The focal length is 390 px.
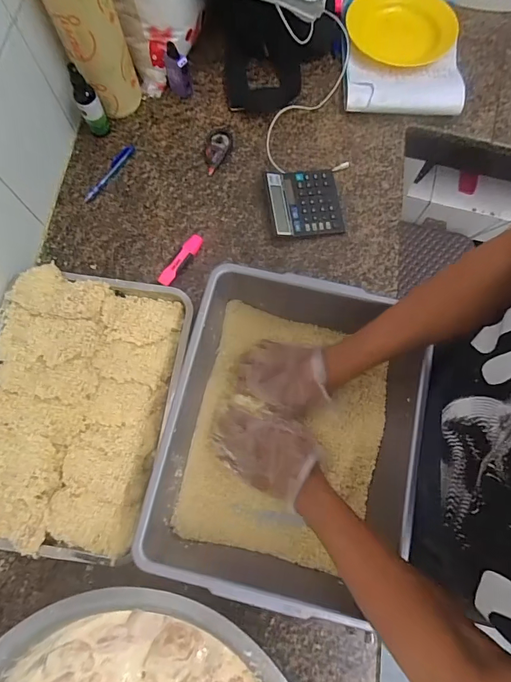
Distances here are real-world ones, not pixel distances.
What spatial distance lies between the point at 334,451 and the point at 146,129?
666 mm

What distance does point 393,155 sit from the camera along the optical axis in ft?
2.375

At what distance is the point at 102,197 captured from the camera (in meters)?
0.690

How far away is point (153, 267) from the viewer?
0.653 meters

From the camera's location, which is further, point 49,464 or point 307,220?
point 307,220

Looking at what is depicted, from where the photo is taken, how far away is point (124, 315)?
22.77 inches

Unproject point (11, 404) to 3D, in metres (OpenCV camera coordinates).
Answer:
(-0.334, 0.087, 0.529)

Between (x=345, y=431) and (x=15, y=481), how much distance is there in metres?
0.446

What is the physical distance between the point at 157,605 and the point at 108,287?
42.3cm

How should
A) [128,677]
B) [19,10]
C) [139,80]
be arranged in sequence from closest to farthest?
[128,677]
[19,10]
[139,80]

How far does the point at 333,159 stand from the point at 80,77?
447 mm

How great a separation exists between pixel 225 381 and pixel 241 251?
0.760ft

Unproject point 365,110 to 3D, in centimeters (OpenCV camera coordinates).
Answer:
(21.1, -44.0, 74.0)

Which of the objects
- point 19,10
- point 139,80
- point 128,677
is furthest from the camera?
point 139,80

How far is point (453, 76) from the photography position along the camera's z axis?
73.5cm

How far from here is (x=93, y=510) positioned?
51.0cm

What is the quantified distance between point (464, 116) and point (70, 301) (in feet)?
2.604

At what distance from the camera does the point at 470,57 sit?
0.788m

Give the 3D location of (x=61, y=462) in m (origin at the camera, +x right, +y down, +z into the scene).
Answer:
(-0.262, 0.164, 0.521)

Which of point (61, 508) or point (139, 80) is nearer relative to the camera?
point (61, 508)

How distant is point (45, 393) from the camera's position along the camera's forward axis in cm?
53.0

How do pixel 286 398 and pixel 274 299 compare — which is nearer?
pixel 286 398

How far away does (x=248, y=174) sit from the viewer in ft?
2.322
